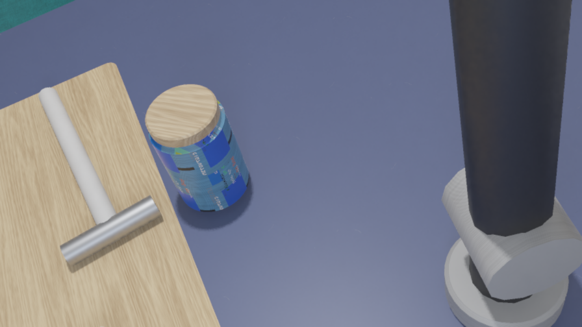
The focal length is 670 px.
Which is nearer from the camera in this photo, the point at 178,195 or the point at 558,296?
the point at 558,296

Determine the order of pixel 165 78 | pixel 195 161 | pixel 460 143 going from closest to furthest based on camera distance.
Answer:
pixel 195 161 < pixel 460 143 < pixel 165 78

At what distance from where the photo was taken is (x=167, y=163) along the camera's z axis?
0.68 metres

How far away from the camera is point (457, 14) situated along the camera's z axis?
1.146 feet

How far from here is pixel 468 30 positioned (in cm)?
35.0

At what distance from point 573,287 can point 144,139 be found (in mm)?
513

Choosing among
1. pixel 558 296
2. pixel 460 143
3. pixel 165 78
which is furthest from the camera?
pixel 165 78

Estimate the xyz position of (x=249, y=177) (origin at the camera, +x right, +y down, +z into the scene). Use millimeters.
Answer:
(-47, 16, 766)

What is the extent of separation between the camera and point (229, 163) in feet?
2.30

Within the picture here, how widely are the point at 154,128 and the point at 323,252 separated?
0.694 ft

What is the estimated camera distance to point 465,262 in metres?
0.61

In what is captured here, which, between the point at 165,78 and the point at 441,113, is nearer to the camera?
the point at 441,113

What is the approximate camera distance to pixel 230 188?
2.368 ft

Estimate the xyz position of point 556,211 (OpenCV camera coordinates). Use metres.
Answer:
(0.199, 0.036, 0.503)

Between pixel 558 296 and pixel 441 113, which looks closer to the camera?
pixel 558 296

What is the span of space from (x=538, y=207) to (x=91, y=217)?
507 millimetres

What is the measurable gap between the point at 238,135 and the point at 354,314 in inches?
10.82

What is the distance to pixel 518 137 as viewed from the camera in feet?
1.32

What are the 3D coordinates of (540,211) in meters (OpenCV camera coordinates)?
(0.176, 0.034, 0.473)

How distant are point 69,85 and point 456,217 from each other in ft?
1.97

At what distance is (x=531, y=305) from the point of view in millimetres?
576

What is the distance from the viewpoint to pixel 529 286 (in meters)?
0.53

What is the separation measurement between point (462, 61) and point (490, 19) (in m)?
0.04
